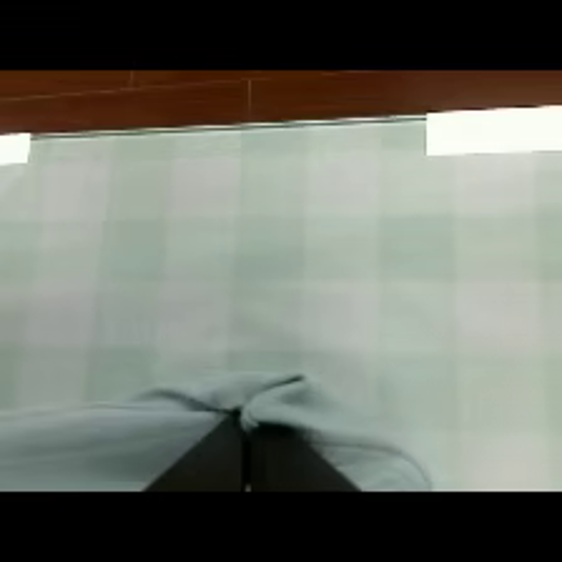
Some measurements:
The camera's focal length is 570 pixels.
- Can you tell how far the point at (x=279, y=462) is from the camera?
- 0.148 m
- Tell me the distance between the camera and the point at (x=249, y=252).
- 0.316 m
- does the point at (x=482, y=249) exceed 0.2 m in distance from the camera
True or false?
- True
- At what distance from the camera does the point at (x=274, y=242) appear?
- 0.315 m
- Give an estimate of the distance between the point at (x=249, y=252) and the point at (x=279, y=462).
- 0.183 m
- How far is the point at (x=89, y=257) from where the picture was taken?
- 0.328 m
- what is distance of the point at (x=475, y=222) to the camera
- 0.302 m
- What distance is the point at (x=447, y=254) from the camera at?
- 0.300 m
